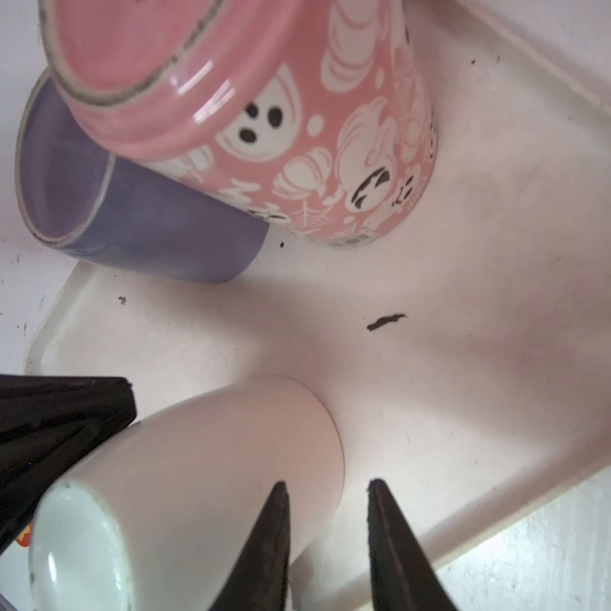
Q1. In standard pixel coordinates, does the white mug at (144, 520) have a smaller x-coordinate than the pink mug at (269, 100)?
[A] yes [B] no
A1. A

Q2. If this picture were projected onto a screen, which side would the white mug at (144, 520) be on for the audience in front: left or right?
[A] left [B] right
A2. A

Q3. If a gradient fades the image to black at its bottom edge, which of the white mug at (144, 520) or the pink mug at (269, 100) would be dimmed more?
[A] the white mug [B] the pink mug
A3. A

